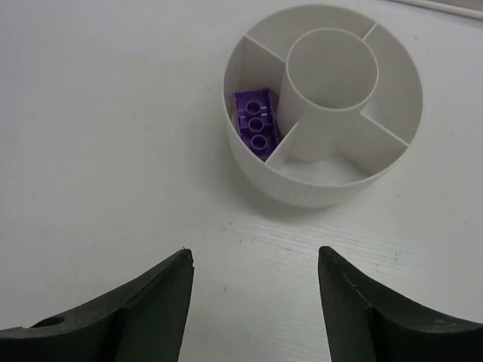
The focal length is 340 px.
The gap between the jaw tips and the purple brick @ column 259, row 132 is about 0.160 m.
